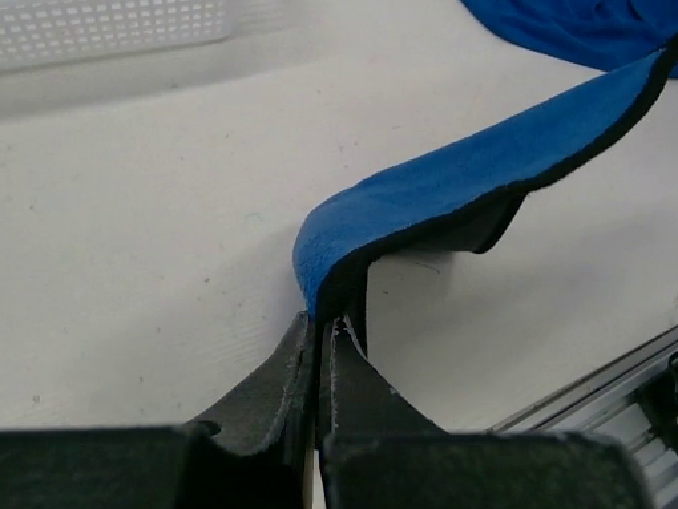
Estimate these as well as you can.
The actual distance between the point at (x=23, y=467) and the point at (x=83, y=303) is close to 38 cm.
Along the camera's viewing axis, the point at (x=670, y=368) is 42 cm out.
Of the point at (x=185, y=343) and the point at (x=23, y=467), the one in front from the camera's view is the point at (x=23, y=467).
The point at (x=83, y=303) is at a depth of 38 cm.
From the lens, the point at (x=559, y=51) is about 57 cm away.
